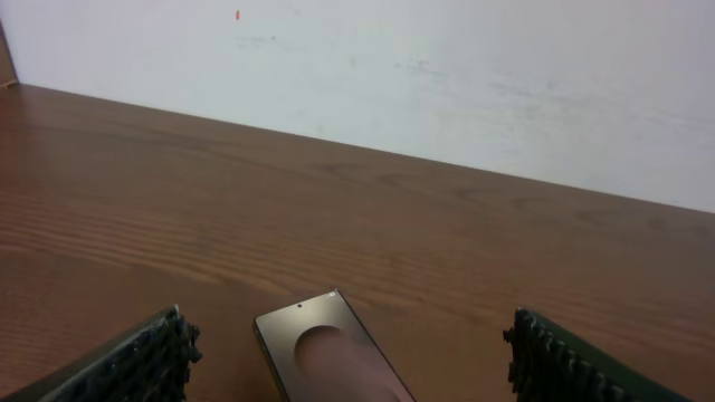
The actual distance between the spot at (418, 333) and the spot at (279, 179) is close to 27.5 centimeters.
From where the picture was taken, the spot at (228, 328) is about 27.8 centimeters away.
Between the spot at (541, 355) and the spot at (418, 333), the lens is nearest to the spot at (541, 355).
The scene depth at the spot at (279, 179) is 48.5 centimeters.
The distance from the camera to the spot at (350, 143) is 62.9 centimeters.
The distance of the spot at (228, 328) from the spot at (350, 143) is about 41.2 centimeters.
